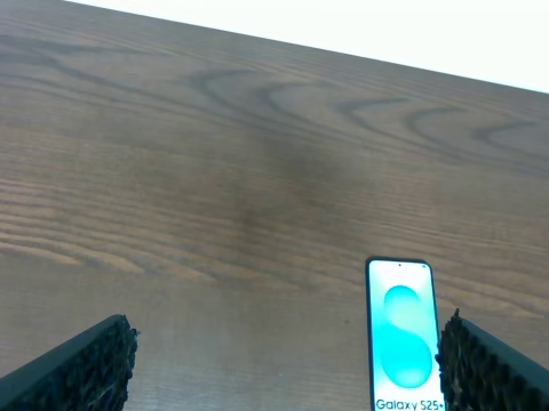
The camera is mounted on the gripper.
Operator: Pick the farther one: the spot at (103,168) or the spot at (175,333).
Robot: The spot at (103,168)
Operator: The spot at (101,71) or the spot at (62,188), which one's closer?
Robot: The spot at (62,188)
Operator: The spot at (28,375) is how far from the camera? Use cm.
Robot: 6.5 cm
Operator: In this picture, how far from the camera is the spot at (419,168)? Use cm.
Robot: 47.3 cm
